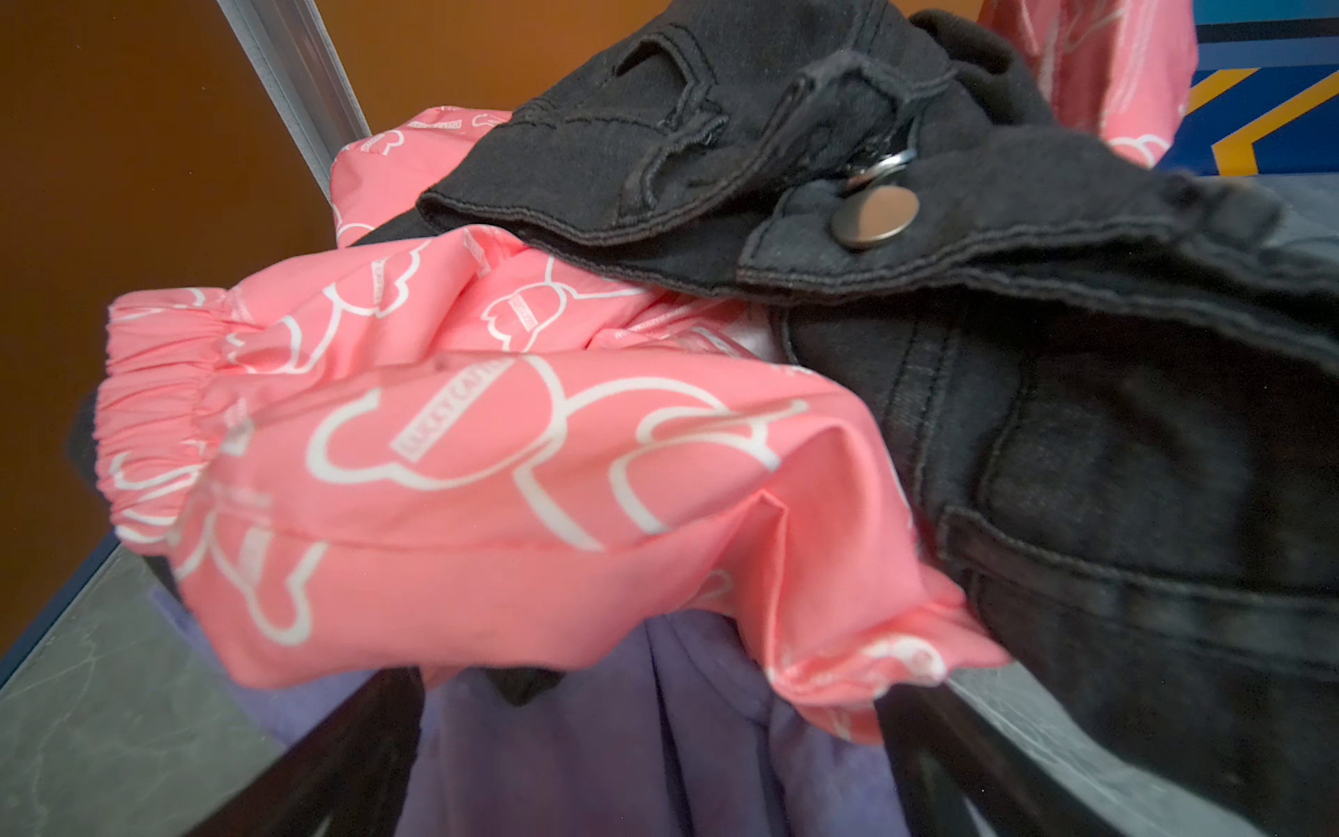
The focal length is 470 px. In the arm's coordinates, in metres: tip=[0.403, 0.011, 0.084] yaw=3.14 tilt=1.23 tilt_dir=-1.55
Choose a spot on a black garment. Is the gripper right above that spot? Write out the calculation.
Black garment: pixel (1174, 483)
Where the gripper would land: (662, 738)
Gap right in the picture: about 0.091 m
Gap up in the picture: about 0.018 m
Picture right, in the arm's axes = (cos(yaw), sin(yaw)) = (cos(3.14), sin(3.14)) = (-1.000, 0.002)
Picture up, in the arm's axes = (-sin(yaw), cos(yaw)) = (-0.002, -1.000)
Move = gap right * picture right + gap up * picture up = 0.091 * (-1.000, 0.002) + 0.018 * (-0.002, -1.000) = (-0.091, -0.018) m
Goal = tip + move = (0.403, 0.011) + (-0.091, -0.018) = (0.312, -0.007) m
Length of the move = sqrt((-0.091)^2 + (-0.018)^2) = 0.093 m
Lined up (within 0.02 m)? 0.093 >= 0.02, so no
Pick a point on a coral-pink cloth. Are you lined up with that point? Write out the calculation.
Coral-pink cloth: pixel (1113, 54)
Where the gripper would land: (662, 738)
Gap right in the picture: about 0.153 m
Gap up in the picture: about 0.152 m
Picture right, in the arm's axes = (cos(yaw), sin(yaw)) = (cos(3.14), sin(3.14)) = (-1.000, 0.002)
Picture up, in the arm's axes = (-sin(yaw), cos(yaw)) = (-0.002, -1.000)
Move = gap right * picture right + gap up * picture up = 0.153 * (-1.000, 0.002) + 0.152 * (-0.002, -1.000) = (-0.153, -0.152) m
Goal = tip + move = (0.403, 0.011) + (-0.153, -0.152) = (0.250, -0.141) m
Length of the move = sqrt((-0.153)^2 + (-0.152)^2) = 0.216 m
Lined up (within 0.02 m)? 0.216 >= 0.02, so no
